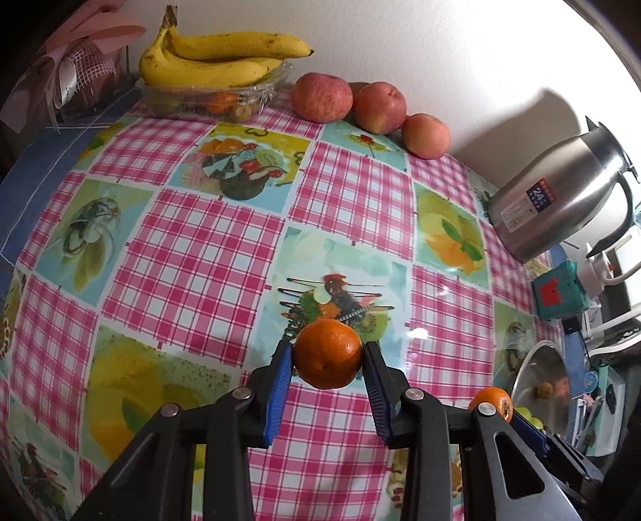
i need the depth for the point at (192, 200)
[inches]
About 7.1 in
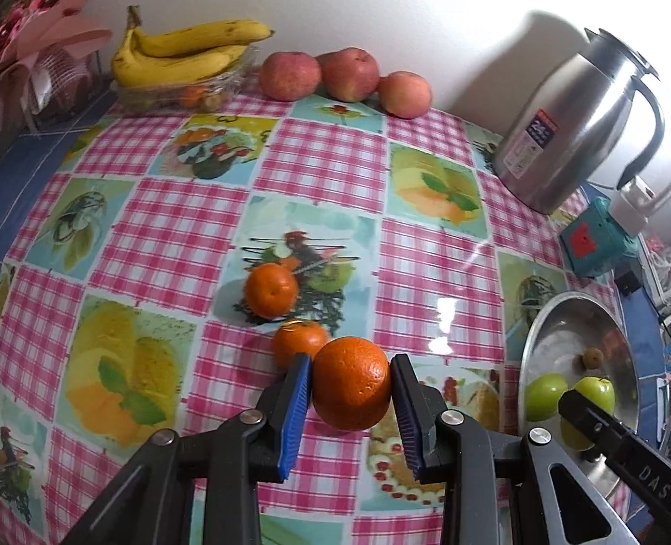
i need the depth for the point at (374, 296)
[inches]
About 8.9 in
